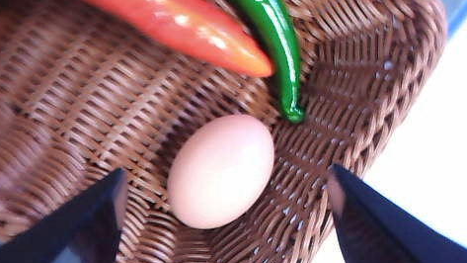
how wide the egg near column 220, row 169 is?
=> 5.9 cm.
